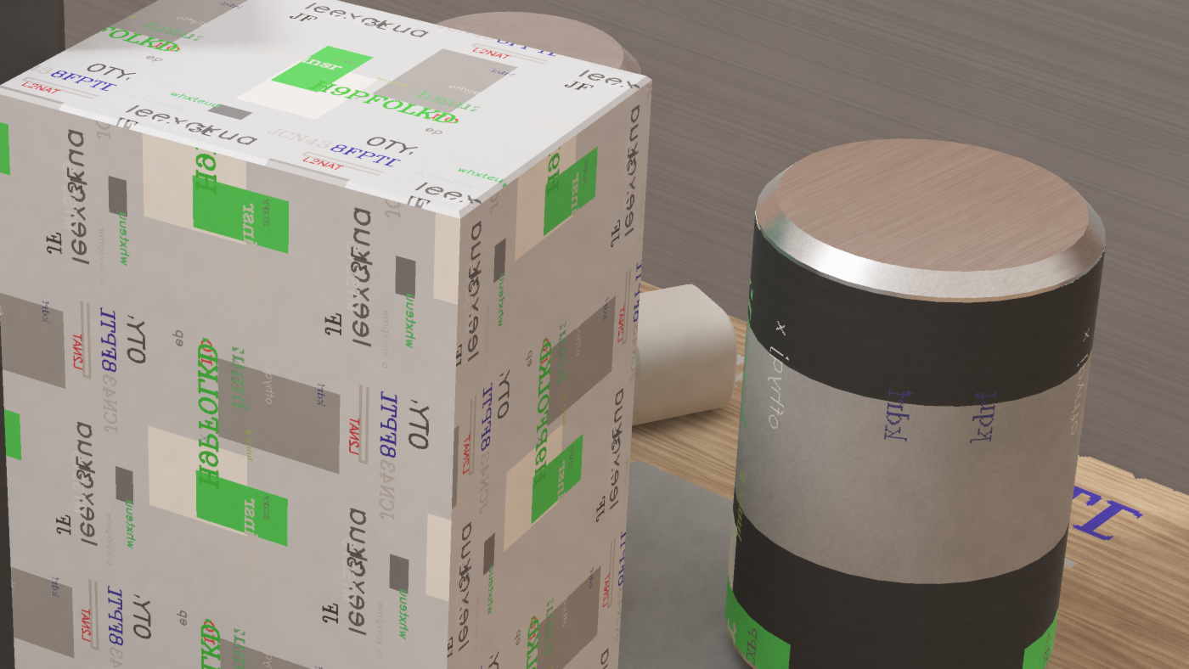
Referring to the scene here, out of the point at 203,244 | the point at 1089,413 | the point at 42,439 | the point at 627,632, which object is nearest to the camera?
the point at 203,244

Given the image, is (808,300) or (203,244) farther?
(808,300)

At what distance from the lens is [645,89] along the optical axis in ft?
1.878

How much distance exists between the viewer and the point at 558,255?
557 millimetres

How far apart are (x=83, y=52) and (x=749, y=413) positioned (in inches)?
7.56

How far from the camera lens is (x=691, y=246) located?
3.787 ft

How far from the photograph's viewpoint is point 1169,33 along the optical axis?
1001 mm

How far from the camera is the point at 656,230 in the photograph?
1162 mm

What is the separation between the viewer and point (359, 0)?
3.995 feet

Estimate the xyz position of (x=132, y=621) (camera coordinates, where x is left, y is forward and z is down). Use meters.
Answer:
(0.084, 0.590, 0.052)

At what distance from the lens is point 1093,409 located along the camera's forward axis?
106.7 cm

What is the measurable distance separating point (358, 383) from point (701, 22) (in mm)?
590

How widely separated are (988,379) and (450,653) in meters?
0.159

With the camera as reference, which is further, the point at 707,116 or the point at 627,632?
the point at 707,116

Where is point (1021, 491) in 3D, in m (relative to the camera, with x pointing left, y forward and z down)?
(-0.090, 0.688, 0.033)

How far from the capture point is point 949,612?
69.5 centimetres

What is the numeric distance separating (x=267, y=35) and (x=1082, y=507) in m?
0.296

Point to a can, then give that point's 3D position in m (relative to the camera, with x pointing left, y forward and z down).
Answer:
[910,409], at (-0.065, 0.672, 0.015)
